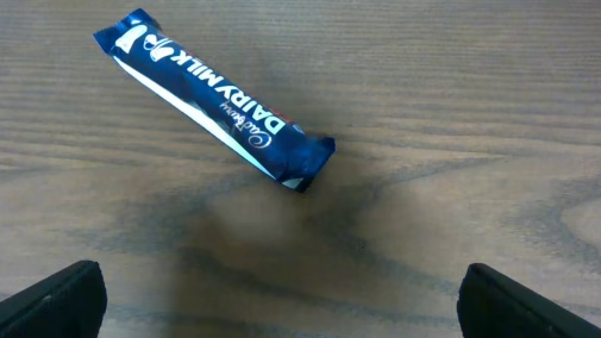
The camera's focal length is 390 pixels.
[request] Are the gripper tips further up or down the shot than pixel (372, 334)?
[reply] up
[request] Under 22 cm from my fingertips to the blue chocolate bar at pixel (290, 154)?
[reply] yes
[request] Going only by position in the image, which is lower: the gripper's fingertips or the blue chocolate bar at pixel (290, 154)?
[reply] the gripper's fingertips
